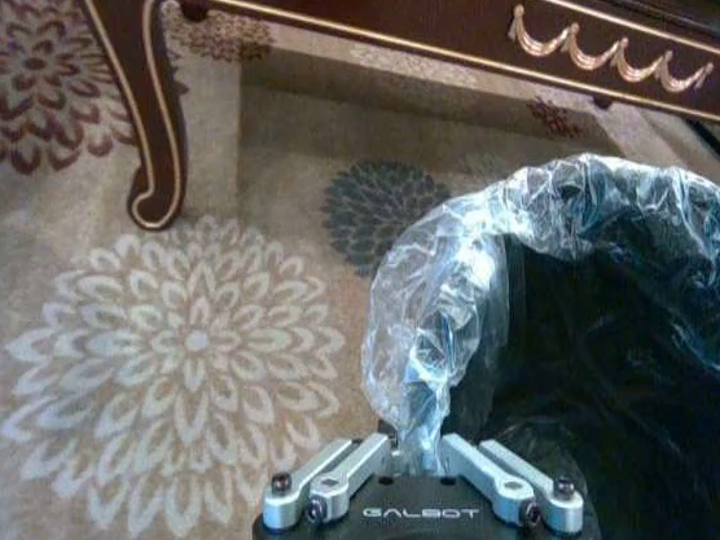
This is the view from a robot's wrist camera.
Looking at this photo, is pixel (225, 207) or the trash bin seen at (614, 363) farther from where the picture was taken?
Pixel (225, 207) is more distant.
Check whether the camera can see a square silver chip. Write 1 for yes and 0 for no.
0
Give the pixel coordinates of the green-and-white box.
I can't answer that: there isn't a green-and-white box in the photo.
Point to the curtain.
I don't see the curtain anywhere in the frame.
